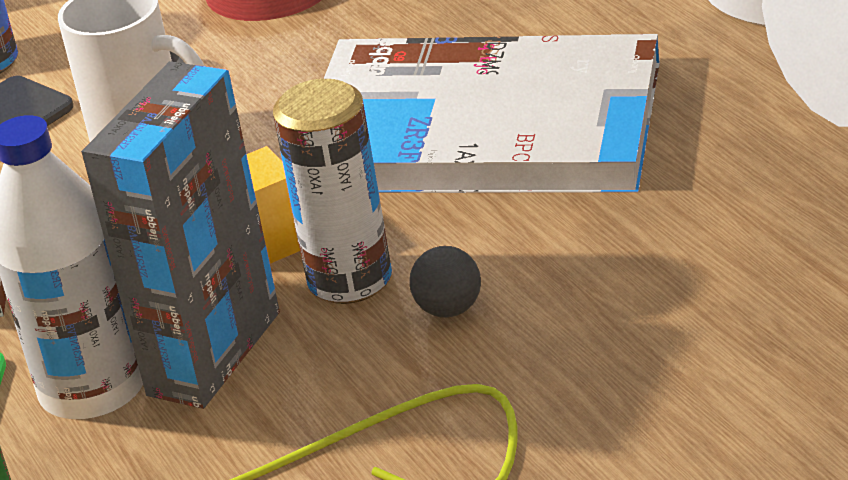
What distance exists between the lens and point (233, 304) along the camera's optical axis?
49.51 inches

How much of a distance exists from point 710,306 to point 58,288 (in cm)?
37.8

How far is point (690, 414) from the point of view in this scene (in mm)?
1190

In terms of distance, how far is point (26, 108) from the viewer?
5.015 ft

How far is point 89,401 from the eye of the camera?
1247 millimetres

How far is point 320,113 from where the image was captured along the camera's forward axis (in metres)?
1.24

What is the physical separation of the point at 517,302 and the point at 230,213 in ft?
0.60

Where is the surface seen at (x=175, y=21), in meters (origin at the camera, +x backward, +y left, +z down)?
(-1.619, 0.187, -0.165)

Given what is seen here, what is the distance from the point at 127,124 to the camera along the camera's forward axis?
1175 millimetres

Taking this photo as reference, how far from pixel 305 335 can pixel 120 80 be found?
0.781ft

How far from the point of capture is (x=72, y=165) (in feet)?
4.84

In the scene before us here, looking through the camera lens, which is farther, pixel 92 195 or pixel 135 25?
pixel 135 25

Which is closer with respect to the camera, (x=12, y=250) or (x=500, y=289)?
(x=12, y=250)

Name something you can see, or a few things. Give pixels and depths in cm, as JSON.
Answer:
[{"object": "box", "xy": [183, 231], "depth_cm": 119.3}, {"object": "can", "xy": [333, 190], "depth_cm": 125.7}]

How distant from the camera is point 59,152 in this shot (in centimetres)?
149.1

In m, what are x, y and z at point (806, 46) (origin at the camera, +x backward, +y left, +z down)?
(-1.203, -0.214, -0.108)

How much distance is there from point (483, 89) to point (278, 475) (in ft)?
1.19

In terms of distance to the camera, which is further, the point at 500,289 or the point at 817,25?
the point at 500,289
